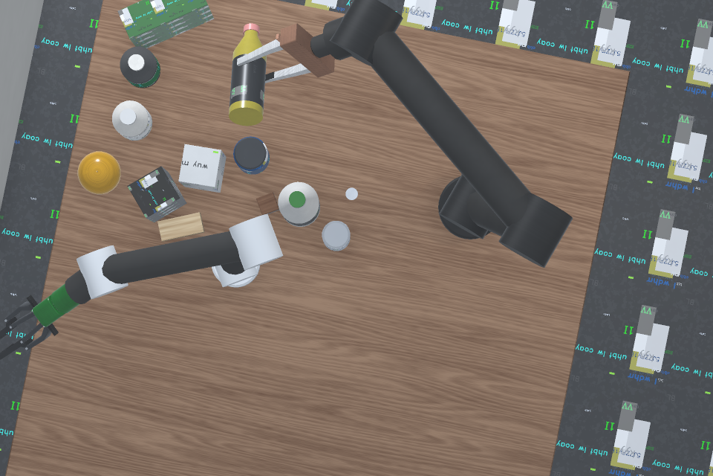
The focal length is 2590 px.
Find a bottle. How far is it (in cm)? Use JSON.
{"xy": [247, 81], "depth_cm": 474.6}
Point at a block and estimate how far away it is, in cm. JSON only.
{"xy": [180, 227], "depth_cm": 495.5}
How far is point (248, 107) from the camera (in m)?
4.72
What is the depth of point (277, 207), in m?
4.96
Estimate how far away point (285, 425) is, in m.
4.97
